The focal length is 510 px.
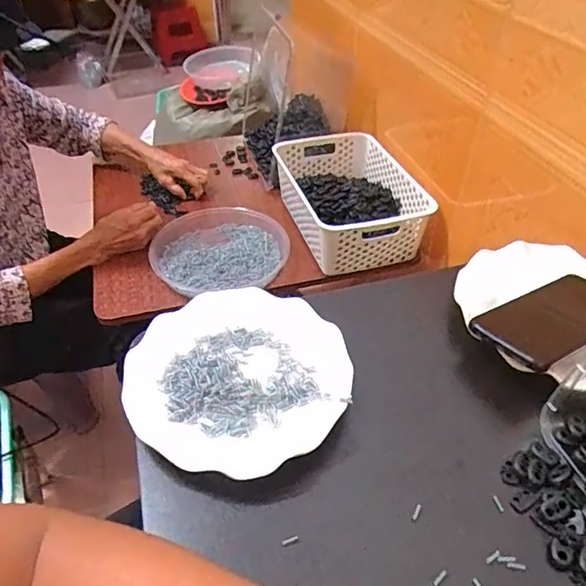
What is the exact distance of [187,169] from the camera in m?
1.047

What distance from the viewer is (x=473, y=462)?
0.390m

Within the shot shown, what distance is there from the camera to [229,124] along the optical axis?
1.469 meters

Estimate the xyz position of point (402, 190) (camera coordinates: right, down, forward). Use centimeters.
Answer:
(20.6, -19.2, 94.8)

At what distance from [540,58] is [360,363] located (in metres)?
0.420

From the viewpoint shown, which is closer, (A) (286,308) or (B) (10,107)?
(A) (286,308)

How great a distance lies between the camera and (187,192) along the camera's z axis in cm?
108.2

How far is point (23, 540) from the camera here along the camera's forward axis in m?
0.273

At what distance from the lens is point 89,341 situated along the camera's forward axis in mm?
1004

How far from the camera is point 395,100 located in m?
1.079

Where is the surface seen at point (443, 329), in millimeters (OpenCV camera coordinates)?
(144, 35, 486)

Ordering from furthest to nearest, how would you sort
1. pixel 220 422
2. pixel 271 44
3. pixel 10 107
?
pixel 271 44 → pixel 10 107 → pixel 220 422

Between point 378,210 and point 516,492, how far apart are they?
64.1 centimetres

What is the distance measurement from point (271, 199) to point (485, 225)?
48.0cm

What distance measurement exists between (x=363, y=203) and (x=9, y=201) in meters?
0.712

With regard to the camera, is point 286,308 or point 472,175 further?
point 472,175

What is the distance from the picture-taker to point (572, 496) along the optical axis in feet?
1.169

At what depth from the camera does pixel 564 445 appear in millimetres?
383

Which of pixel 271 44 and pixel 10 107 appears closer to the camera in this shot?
pixel 10 107

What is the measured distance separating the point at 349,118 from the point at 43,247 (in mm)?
723

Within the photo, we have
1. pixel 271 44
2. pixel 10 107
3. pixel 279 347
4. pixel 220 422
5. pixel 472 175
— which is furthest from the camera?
pixel 271 44

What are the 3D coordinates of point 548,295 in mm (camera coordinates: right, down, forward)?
(250, 3, 496)

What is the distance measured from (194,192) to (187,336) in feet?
2.255
